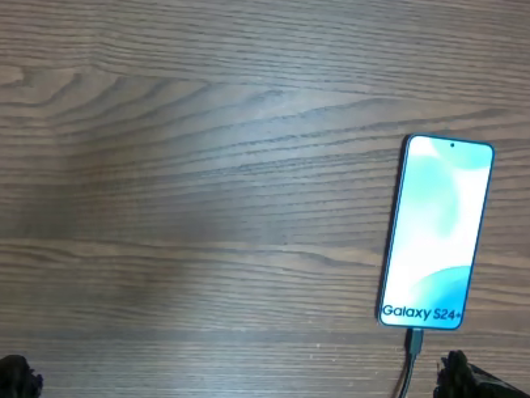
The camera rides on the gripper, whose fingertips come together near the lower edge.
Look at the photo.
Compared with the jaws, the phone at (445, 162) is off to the right.
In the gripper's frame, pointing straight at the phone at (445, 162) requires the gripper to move down.
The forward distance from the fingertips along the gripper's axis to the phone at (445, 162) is 255 mm.
